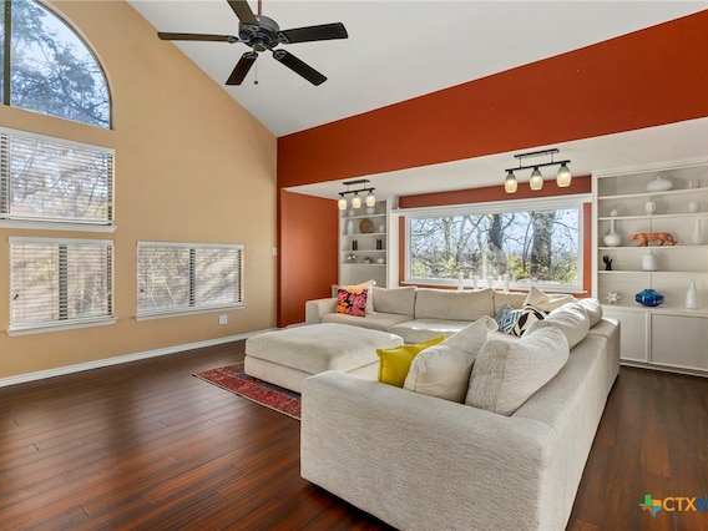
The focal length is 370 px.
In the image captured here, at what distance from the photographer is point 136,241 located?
14.7 ft

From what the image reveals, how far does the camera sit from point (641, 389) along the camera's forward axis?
362 cm

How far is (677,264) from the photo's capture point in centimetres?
442

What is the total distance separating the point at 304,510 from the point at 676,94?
4.14m

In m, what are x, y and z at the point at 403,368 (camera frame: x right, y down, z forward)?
(0.25, 0.53, 1.94)

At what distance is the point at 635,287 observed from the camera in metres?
4.69

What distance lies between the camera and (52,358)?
12.7ft

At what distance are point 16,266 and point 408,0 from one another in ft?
15.0

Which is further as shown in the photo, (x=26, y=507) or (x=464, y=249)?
(x=464, y=249)

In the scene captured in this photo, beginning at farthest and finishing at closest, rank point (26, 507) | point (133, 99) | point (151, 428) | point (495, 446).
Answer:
point (133, 99) > point (151, 428) > point (26, 507) > point (495, 446)

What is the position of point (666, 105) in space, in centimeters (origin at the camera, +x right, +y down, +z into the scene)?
(262, -135, 317)

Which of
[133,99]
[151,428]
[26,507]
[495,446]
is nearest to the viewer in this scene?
[495,446]

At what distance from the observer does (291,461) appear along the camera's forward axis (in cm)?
231

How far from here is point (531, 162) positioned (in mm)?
4427

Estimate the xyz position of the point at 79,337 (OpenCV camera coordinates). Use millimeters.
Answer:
(-3032, 789, 4054)

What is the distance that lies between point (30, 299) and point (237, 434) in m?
2.81

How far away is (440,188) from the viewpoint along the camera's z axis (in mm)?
6017

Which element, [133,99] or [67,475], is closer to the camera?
[67,475]

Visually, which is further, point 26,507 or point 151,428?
point 151,428

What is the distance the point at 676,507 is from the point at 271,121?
19.8ft

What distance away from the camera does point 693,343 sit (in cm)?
397

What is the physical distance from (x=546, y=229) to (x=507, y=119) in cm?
208

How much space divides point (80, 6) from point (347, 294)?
179 inches
